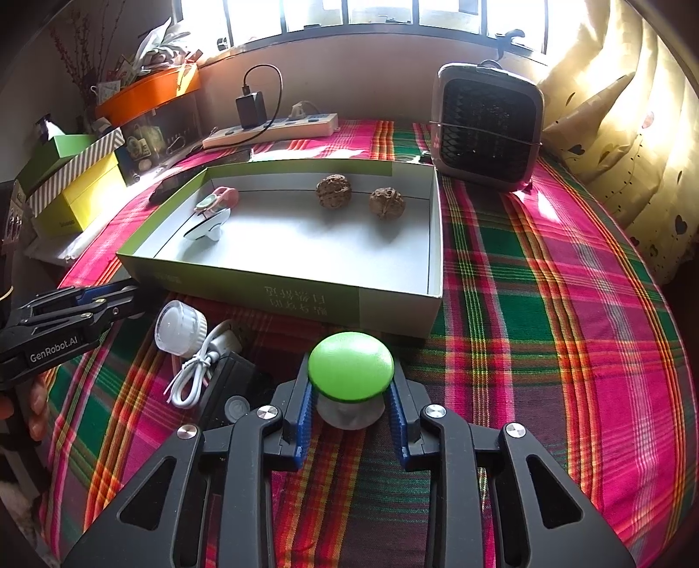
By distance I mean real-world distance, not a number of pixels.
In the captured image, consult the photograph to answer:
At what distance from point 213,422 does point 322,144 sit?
1.188 ft

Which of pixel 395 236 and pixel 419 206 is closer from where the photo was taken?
pixel 395 236

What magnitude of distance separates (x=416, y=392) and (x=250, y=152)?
36.9 centimetres

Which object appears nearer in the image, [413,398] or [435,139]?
[413,398]

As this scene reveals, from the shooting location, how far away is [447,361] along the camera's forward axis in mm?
130

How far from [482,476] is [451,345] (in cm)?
7.2

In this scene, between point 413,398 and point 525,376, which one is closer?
point 413,398

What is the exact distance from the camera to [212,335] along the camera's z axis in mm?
121

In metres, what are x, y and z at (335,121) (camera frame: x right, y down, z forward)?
(-0.020, -0.293, 0.393)

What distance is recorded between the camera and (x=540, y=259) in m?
0.17

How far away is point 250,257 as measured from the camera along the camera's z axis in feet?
0.62

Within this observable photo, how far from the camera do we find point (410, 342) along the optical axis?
13.9 centimetres

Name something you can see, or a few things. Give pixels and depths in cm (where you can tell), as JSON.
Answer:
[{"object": "clear cap", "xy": [181, 328]}, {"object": "small heater", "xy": [487, 127], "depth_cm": 19.5}, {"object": "white cable", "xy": [197, 372]}, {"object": "shallow green box", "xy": [280, 297], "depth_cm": 13.8}]

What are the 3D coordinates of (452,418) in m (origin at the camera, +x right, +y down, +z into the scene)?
(0.033, 0.039, 0.073)

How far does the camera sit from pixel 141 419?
0.363ft

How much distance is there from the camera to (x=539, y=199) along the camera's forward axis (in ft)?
0.78

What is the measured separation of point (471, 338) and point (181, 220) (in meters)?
0.27

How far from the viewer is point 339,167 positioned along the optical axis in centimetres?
22.0
